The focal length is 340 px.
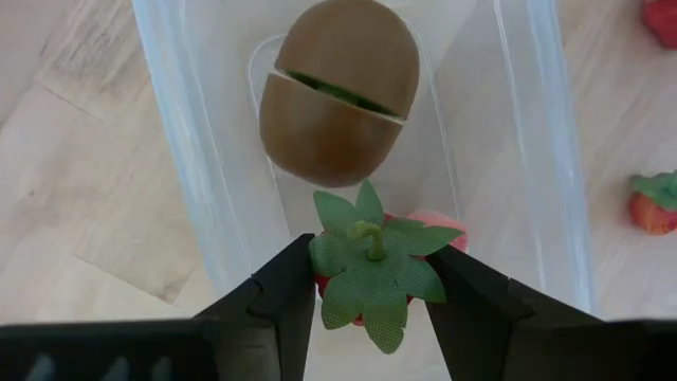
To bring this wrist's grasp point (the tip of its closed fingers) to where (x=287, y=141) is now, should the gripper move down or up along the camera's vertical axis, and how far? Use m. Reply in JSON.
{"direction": "up", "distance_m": 0.036}

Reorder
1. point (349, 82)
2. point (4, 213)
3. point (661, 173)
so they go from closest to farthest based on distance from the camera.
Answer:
1. point (349, 82)
2. point (4, 213)
3. point (661, 173)

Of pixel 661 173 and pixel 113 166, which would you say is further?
pixel 661 173

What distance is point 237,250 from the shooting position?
0.154 metres

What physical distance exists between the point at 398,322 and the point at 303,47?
83mm

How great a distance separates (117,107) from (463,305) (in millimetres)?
151

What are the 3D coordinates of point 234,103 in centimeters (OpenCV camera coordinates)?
(-4.6, -3.9, 14.7)

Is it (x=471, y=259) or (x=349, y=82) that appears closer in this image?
(x=471, y=259)

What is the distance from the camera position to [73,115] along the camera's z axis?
0.460 ft

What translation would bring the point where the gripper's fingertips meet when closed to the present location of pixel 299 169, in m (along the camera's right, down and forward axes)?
(-0.024, -0.027, 0.006)

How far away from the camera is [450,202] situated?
163 millimetres

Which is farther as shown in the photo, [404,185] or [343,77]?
[404,185]

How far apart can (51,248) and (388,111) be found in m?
0.152

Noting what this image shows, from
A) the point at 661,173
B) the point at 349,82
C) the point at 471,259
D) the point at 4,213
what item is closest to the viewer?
the point at 471,259

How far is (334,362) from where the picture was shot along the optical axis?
0.165 metres

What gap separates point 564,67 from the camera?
16.3 cm

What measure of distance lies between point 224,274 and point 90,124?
0.085 meters

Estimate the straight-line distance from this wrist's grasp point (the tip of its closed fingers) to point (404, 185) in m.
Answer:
0.059

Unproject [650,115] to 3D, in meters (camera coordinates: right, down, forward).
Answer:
(0.156, -0.039, 0.171)

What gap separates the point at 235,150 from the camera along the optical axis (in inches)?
5.88

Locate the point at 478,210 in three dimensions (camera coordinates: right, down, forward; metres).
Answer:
(0.067, 0.008, 0.165)

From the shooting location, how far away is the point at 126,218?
0.482ft

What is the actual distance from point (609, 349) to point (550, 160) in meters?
0.150

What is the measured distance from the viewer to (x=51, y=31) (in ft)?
0.447

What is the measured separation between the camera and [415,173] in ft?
0.525

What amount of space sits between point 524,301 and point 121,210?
154 millimetres

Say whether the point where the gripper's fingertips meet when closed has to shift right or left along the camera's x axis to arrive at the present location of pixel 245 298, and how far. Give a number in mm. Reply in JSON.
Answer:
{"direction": "left", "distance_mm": 28}
